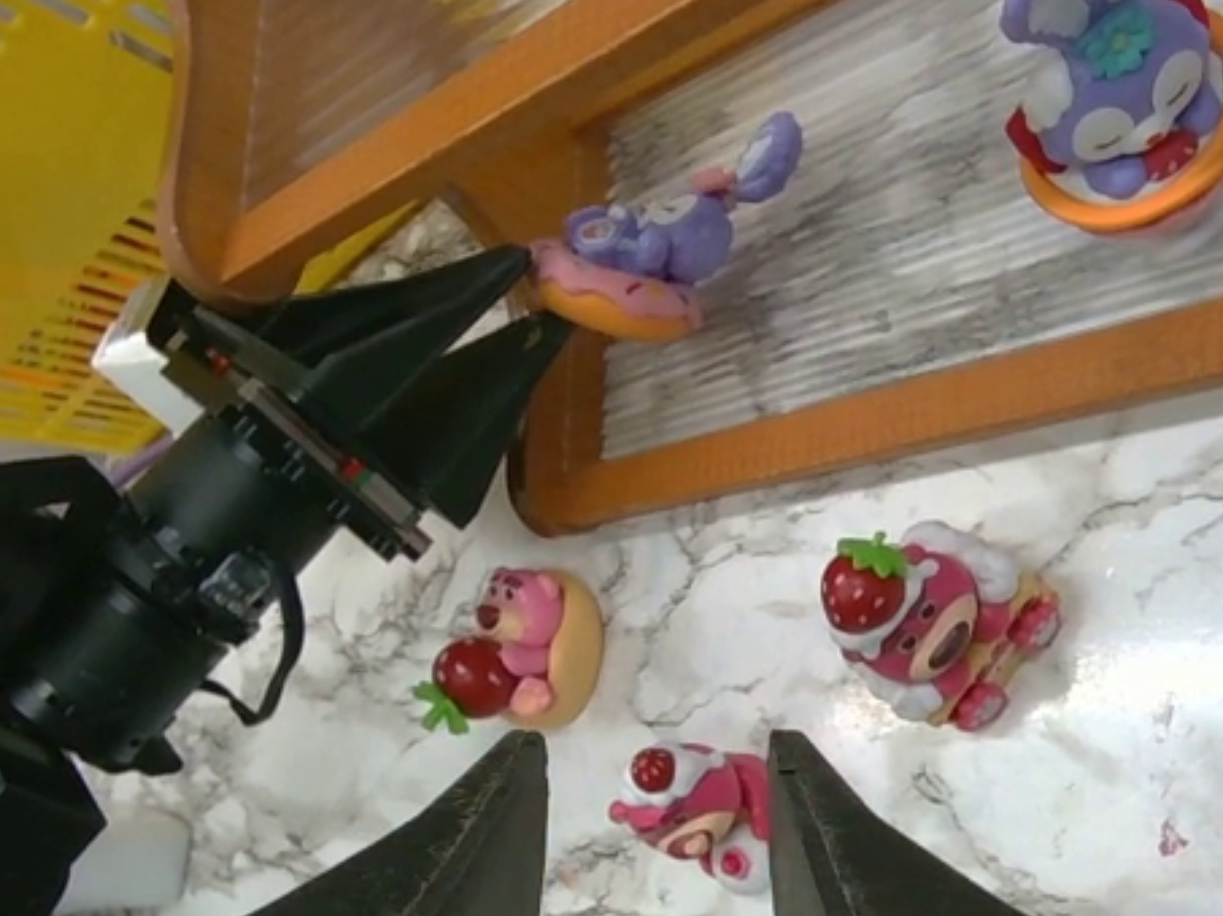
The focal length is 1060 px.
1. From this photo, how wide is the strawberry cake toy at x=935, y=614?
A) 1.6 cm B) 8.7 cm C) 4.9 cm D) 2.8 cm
C) 4.9 cm
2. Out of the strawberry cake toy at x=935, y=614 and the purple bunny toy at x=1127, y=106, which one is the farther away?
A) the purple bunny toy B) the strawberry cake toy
B) the strawberry cake toy
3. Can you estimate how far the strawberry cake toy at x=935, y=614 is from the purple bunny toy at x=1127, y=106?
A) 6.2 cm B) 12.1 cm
B) 12.1 cm
